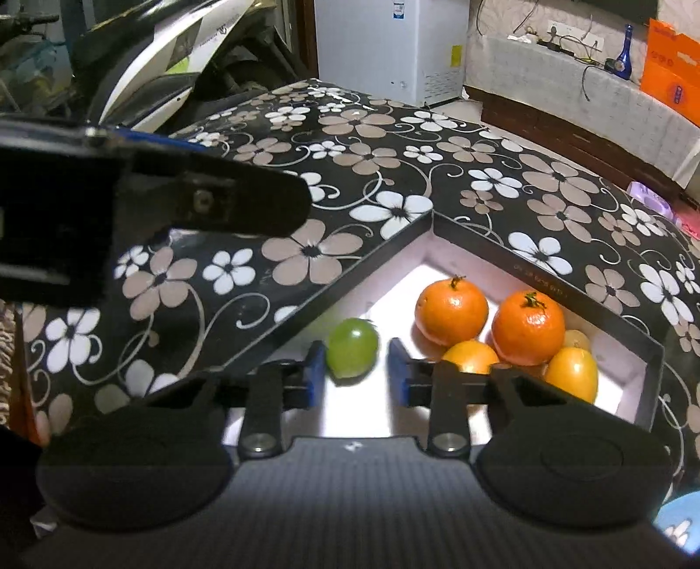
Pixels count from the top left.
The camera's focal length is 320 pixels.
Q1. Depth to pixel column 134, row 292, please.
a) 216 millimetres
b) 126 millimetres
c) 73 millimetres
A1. a

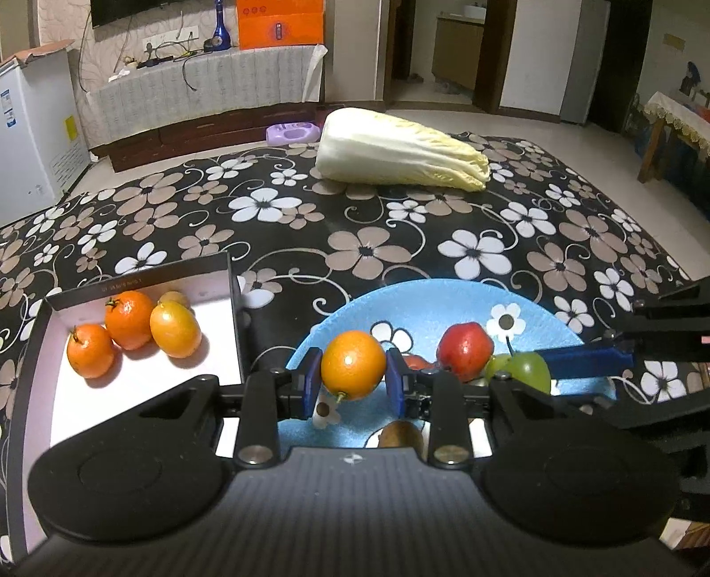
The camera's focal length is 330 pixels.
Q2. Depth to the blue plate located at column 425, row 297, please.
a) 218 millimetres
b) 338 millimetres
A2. a

